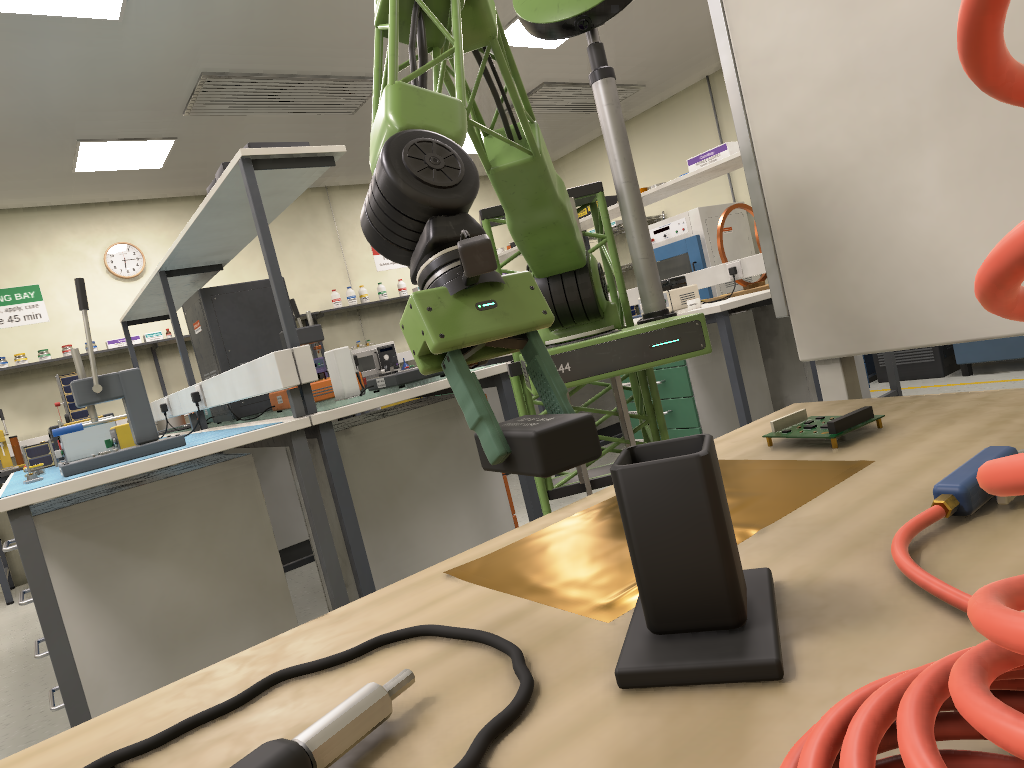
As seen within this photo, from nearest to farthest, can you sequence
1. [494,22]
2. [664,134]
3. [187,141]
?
[494,22] → [187,141] → [664,134]

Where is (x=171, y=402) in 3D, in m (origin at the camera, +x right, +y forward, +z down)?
(-1.529, 3.103, 0.083)

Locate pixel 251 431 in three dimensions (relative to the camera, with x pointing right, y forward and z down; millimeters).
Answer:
(-666, 1767, 121)

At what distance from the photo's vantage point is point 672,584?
0.38 meters

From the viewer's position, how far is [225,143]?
16.590 feet

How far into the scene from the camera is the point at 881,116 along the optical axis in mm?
971

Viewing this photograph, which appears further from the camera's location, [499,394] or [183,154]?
[183,154]

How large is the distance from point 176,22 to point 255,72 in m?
0.73

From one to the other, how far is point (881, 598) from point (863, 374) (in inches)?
151.66

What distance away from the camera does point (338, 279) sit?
22.290ft

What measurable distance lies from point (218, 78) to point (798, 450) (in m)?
4.22

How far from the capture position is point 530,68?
5041 millimetres

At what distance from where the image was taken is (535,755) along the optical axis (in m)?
0.33

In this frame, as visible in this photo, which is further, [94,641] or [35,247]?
[35,247]

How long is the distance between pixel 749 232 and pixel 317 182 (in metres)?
4.04

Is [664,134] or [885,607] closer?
[885,607]

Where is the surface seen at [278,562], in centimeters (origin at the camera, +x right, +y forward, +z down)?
(-68.7, 203.4, 52.5)

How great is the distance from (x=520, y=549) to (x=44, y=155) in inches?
204.31

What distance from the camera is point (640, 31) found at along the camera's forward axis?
485.2 centimetres

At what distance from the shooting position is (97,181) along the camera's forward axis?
5.19 meters

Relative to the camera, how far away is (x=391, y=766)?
34.9 cm

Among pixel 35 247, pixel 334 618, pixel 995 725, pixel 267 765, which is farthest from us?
pixel 35 247

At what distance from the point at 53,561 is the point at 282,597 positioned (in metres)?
0.59
